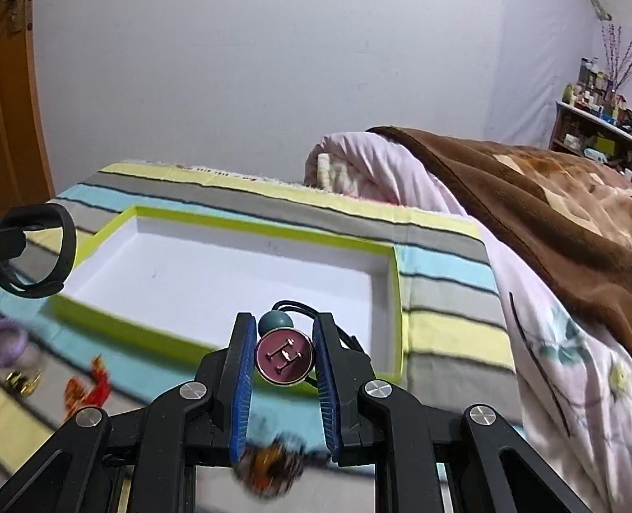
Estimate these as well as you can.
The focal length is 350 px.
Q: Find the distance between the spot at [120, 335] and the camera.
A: 22.1 centimeters.
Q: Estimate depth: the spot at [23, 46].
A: 56.1 centimeters.
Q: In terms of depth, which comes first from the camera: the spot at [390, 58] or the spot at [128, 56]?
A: The spot at [128, 56].
